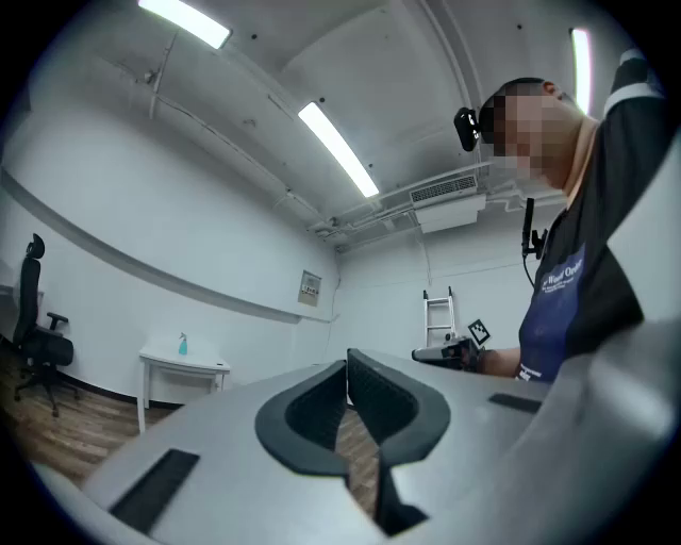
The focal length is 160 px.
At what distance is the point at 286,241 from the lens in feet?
8.138

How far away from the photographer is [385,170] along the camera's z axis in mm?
2110

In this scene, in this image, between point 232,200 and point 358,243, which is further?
point 358,243

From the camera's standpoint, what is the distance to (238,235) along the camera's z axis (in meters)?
1.835

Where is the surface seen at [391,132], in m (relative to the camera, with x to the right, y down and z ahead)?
(0.582, -1.737, 1.596)

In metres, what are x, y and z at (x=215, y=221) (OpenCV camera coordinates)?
(-1.565, -0.597, 1.595)

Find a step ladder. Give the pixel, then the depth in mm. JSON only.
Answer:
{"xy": [439, 316], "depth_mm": 1970}

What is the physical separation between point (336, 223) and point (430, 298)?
1.830 m

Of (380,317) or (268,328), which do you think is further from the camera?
(380,317)

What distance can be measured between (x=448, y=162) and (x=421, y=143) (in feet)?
1.703

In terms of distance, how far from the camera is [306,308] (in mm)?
2591

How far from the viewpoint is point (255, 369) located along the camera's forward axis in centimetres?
181.0

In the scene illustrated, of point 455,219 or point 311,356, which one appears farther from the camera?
point 311,356

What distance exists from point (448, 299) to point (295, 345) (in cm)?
238.8

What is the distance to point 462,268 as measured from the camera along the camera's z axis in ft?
6.739

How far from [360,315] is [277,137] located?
295.2 centimetres

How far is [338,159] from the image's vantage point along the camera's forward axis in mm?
1449

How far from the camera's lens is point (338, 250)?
358.6 cm
